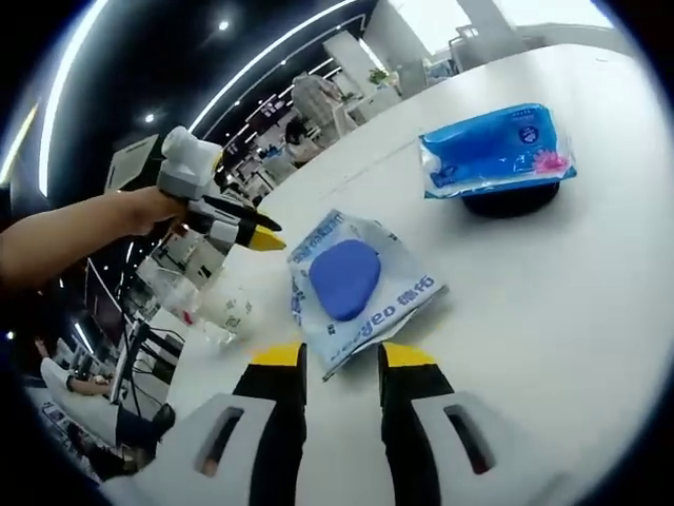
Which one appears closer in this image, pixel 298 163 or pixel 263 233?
pixel 263 233

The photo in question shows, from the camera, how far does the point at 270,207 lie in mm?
781

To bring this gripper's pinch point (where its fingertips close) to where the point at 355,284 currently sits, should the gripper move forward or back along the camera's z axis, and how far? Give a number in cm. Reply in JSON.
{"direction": "forward", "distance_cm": 6.8}

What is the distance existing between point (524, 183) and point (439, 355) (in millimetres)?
131

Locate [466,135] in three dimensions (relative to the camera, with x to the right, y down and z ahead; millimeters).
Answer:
(106, -97, 151)

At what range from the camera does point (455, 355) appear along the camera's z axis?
10.9 centimetres

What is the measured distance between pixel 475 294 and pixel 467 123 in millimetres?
142

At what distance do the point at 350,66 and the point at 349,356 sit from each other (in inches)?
232.96

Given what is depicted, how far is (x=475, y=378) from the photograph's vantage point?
0.091 metres

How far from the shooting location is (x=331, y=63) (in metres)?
4.202

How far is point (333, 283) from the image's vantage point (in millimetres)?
215

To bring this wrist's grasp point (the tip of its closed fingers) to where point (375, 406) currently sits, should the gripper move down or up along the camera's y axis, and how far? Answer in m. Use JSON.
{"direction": "down", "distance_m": 0.045}

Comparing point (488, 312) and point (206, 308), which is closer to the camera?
point (488, 312)

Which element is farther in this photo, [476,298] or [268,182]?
[268,182]

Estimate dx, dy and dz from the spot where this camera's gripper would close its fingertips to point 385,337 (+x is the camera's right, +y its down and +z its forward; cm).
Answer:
(1.7, 0.1, 0.3)

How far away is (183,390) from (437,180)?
20.02 inches

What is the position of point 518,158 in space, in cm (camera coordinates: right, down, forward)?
(14.2, -7.2, 12.5)

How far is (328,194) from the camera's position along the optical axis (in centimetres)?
45.6

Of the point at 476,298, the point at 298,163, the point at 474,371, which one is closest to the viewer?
the point at 474,371

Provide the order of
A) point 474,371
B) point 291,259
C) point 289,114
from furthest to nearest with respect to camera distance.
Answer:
1. point 289,114
2. point 291,259
3. point 474,371

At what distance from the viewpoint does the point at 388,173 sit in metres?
0.346

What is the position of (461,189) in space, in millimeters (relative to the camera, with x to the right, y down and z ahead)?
(92, -46, 148)

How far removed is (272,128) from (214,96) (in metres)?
1.750

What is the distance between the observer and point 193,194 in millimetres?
202

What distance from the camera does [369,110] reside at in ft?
8.383

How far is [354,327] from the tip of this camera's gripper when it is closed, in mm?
37

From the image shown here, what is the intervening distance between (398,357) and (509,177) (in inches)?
5.74
